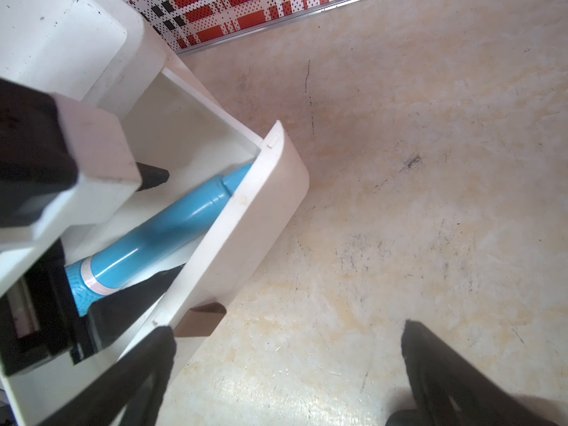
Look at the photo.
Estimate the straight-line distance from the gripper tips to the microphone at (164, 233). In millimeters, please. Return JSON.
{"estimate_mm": 157}
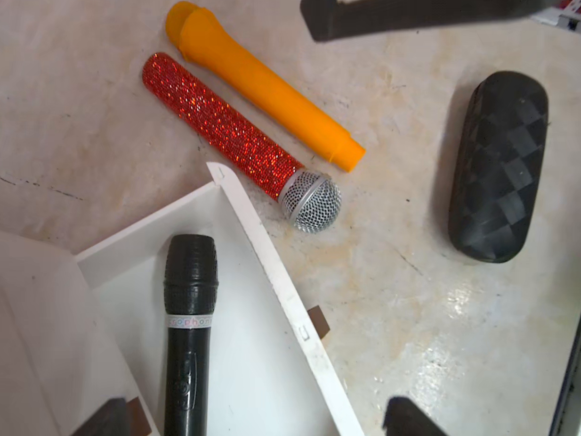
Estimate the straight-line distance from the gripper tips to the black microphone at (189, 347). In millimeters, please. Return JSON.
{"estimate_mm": 158}
